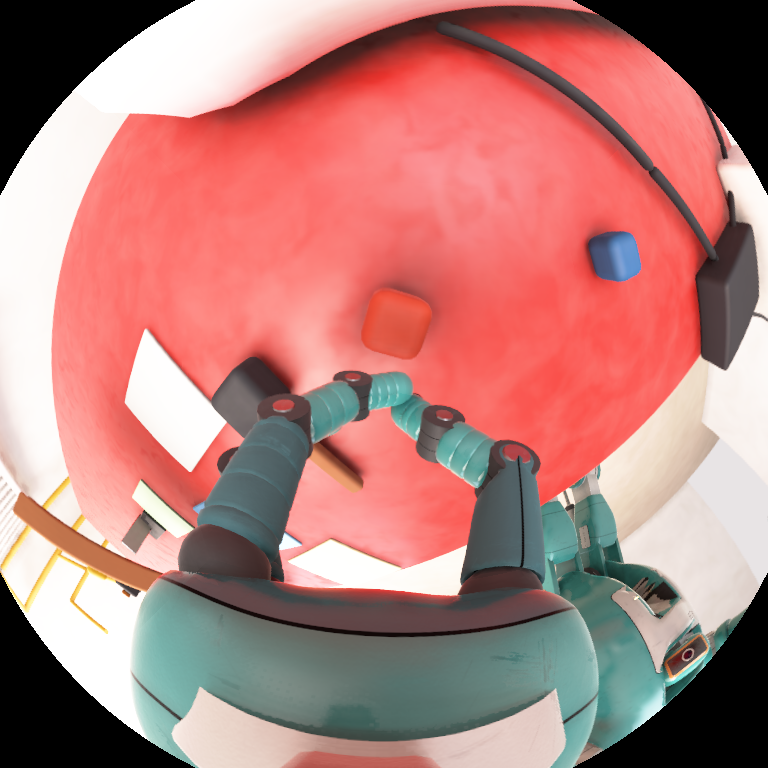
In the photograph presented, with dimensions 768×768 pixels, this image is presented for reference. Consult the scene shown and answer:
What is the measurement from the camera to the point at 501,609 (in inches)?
1.03

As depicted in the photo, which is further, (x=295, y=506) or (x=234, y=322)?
(x=295, y=506)

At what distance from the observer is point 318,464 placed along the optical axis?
19.2cm

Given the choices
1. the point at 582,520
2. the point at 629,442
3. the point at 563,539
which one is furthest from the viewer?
the point at 629,442

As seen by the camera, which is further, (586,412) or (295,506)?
(295,506)

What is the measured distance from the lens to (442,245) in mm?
141

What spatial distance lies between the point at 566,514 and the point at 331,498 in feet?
2.034

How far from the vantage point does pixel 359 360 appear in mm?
174

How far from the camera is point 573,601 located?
0.291 metres

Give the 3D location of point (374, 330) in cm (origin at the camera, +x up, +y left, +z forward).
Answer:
(2.7, 0.5, 13.0)

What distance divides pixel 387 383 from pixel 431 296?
0.079 meters

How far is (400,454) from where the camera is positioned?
208 mm

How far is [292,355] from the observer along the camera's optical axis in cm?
17.3

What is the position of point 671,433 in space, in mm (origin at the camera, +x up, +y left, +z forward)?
(-405, -2353, 1121)

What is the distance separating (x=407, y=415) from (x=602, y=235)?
0.609 ft

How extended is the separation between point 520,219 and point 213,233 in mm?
212

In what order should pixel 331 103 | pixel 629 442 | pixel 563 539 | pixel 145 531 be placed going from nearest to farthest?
pixel 331 103 < pixel 145 531 < pixel 563 539 < pixel 629 442

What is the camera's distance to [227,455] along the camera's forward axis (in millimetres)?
82

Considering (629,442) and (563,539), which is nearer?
(563,539)

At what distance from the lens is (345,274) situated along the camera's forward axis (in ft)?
0.491

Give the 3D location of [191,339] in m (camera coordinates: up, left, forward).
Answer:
(0.036, 0.157, 0.167)

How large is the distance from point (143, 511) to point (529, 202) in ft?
2.249

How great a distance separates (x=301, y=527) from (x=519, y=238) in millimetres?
348
